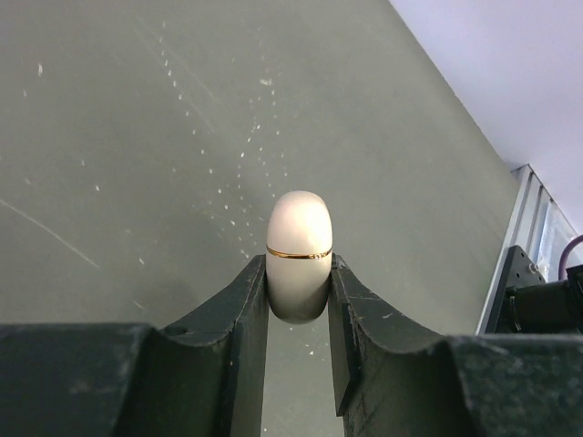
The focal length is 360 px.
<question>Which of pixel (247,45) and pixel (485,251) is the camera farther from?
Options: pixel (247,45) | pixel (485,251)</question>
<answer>pixel (485,251)</answer>
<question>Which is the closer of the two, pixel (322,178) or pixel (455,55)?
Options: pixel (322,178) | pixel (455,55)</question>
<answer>pixel (322,178)</answer>
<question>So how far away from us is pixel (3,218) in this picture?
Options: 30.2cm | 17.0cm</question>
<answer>17.0cm</answer>
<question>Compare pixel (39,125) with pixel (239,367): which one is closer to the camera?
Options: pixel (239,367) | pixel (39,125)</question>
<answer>pixel (239,367)</answer>
